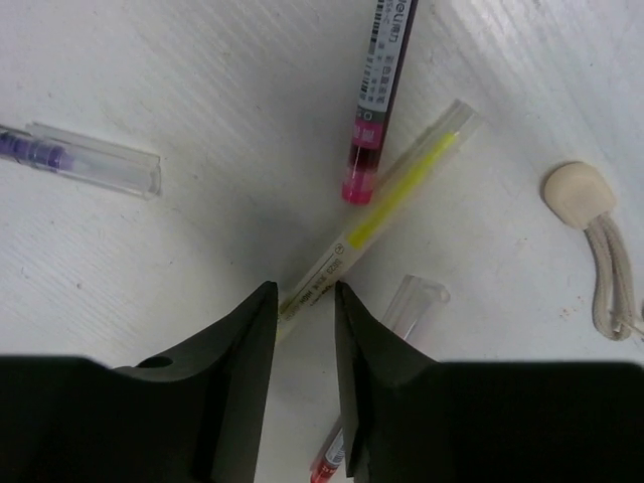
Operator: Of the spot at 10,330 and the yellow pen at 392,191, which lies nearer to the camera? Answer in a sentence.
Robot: Of the spot at 10,330 and the yellow pen at 392,191, the shallower in depth is the yellow pen at 392,191.
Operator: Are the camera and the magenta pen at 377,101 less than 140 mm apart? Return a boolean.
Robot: True
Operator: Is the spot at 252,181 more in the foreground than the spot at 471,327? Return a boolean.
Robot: True
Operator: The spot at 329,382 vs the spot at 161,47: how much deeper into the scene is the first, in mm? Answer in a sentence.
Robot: Measured from the camera, the spot at 329,382 sits behind the spot at 161,47 by 66 mm.
